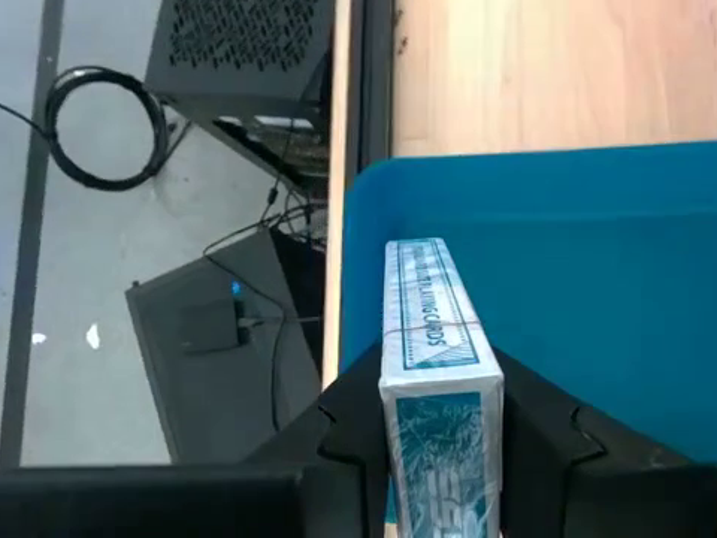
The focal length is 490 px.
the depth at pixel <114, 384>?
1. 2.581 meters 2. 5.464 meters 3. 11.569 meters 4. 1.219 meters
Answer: 4.
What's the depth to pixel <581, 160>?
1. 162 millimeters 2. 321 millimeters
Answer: 1.
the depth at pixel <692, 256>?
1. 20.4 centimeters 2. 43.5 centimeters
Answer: 1.
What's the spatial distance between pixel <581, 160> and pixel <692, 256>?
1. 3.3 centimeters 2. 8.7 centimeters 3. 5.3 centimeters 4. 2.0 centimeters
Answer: 2.
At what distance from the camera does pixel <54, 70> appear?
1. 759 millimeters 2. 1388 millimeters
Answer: 2.
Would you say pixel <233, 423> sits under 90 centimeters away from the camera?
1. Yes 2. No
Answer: 1.
